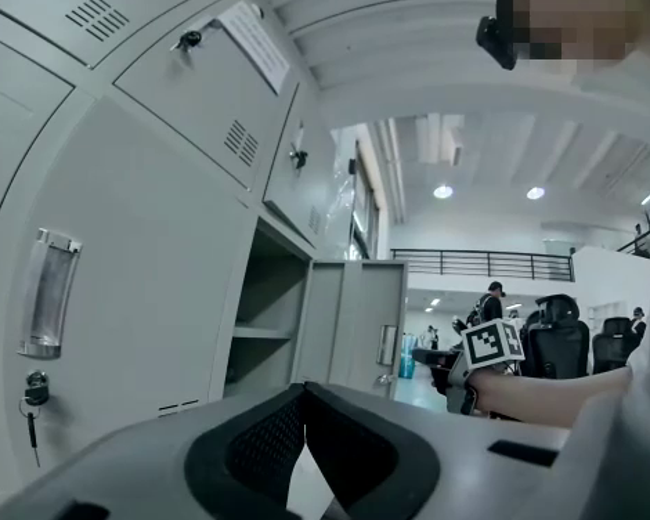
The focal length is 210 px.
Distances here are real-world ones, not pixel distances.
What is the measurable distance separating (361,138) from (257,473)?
465.8 centimetres

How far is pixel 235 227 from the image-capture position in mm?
313

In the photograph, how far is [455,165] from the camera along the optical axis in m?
4.376

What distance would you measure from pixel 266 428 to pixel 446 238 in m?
6.582

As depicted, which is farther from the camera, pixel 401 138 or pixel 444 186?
pixel 444 186

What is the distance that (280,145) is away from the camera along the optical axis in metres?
0.421

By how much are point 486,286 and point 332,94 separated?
19.734ft

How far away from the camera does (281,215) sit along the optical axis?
425 millimetres

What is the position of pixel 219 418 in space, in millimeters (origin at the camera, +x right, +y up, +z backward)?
(-39, -61, -60)

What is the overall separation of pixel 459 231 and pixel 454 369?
6465 mm

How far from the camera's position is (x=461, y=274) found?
5.399 meters

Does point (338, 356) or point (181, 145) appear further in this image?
point (338, 356)

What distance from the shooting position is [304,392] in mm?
92

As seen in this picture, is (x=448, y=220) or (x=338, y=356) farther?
(x=448, y=220)

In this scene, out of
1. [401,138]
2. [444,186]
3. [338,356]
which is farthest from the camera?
[444,186]

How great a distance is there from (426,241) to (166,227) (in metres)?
6.418

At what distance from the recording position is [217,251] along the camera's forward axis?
279 mm

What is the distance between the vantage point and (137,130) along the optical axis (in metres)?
0.162

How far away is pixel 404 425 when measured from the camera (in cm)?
6.2

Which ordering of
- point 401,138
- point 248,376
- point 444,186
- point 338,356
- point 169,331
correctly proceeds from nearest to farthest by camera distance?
point 169,331 → point 338,356 → point 248,376 → point 401,138 → point 444,186

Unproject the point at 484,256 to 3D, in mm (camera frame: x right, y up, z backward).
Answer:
(4539, 177, -5348)

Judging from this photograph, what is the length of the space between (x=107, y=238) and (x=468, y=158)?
584.7cm

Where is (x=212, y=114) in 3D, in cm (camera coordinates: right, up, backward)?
(-16.3, 23.0, -26.1)
